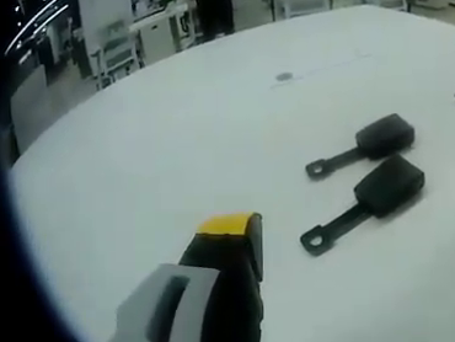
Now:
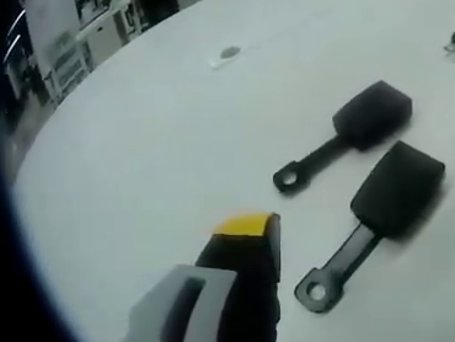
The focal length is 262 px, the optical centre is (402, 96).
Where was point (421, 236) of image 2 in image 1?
[400, 219]
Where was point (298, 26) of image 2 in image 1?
[342, 64]
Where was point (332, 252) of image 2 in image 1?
[333, 218]
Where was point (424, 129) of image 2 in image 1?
[422, 152]
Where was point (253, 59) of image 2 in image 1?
[303, 85]
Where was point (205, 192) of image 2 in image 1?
[253, 169]
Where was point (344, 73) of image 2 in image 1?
[372, 105]
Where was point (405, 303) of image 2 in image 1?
[375, 261]
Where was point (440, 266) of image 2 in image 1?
[407, 242]
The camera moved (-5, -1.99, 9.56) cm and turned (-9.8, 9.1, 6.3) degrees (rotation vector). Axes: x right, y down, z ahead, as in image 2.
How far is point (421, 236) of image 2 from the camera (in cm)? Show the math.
In image 1: (400, 219)
Lens distortion: too large to triangulate
Estimated depth ~ 18.9 cm
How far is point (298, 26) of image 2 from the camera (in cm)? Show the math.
In image 1: (342, 64)
Lens distortion: too large to triangulate
Estimated depth ~ 46.7 cm
